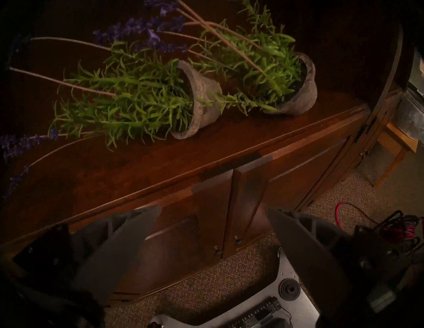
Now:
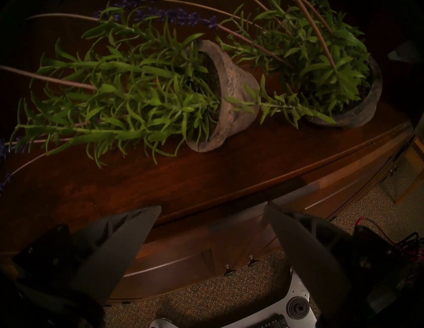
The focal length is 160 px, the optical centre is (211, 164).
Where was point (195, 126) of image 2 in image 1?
[177, 118]
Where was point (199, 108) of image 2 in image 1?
[179, 106]
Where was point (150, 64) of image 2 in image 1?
[146, 79]
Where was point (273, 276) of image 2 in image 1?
[263, 262]
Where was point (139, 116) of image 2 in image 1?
[143, 111]
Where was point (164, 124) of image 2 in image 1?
[157, 116]
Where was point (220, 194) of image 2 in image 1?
[198, 165]
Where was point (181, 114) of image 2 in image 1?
[168, 110]
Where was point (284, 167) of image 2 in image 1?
[243, 145]
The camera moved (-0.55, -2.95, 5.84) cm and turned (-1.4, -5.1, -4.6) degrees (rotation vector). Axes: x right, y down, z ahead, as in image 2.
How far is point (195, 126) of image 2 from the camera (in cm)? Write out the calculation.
Same point in image 1: (177, 118)
Lens distortion: small
Without the rotation = (177, 118) rotated by (1.4, 5.1, 4.6) degrees = (195, 112)
Disparity in y = 112 − 126 = -14 px
Pixels from centre = 112 − 164 = -52 px
Depth = (focal length × move down − pixels from centre × move ahead) / disparity = (160 × (-2.95) − (-52) × 5.84) / (-14) = (-472 − (-303.68)) / (-14) = -168.32 / (-14) = 12.0 cm
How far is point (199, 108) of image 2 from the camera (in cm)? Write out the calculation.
Same point in image 1: (179, 106)
Lens distortion: small
Without the rotation = (179, 106) rotated by (1.4, 5.1, 4.6) degrees = (198, 100)
Disparity in y = 100 − 108 = -8 px, too small to triangulate
Estimated depth ≈ 11.1 cm
